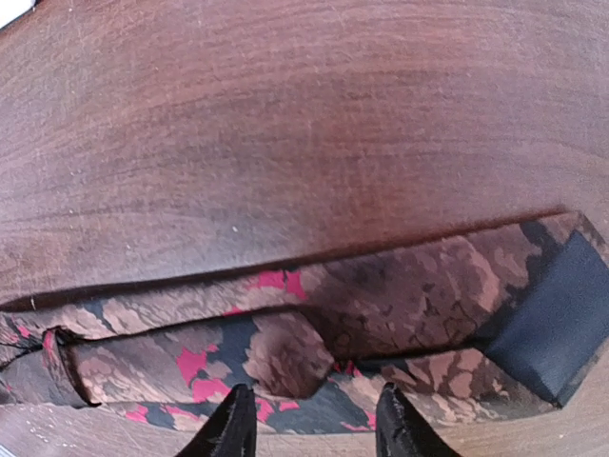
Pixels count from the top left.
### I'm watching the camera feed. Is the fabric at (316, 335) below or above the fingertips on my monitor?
above

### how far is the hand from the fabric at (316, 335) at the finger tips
about 2.1 cm

